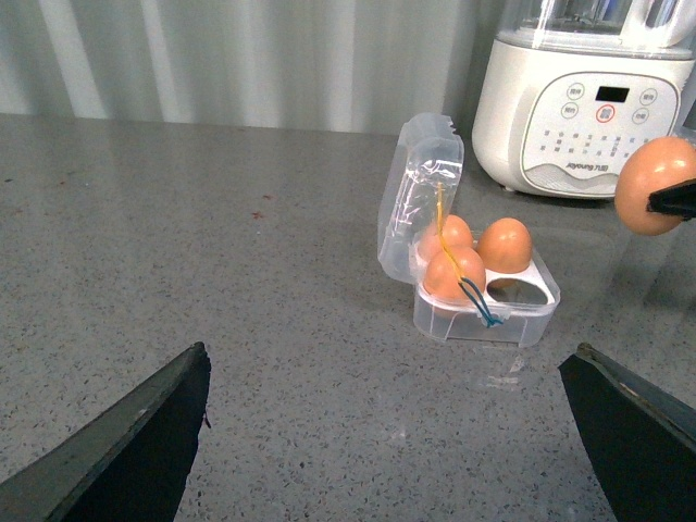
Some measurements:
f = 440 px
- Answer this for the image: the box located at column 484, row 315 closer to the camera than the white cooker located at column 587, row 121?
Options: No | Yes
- Yes
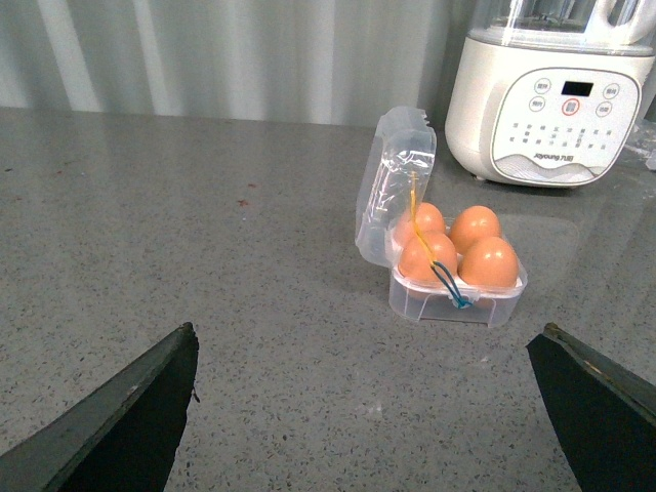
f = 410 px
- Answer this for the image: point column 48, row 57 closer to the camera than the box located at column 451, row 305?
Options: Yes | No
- No
